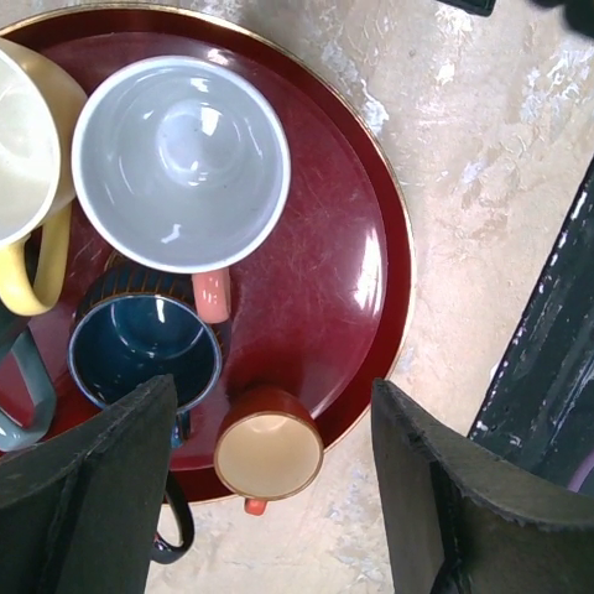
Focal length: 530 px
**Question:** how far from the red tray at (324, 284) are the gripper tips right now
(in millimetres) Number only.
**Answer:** 191

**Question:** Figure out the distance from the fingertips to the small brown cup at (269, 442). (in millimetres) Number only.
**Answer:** 172

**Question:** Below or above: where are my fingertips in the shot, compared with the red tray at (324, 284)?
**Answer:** below

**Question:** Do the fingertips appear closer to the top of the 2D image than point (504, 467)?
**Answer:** yes

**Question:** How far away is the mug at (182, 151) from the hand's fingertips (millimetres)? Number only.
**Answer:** 182

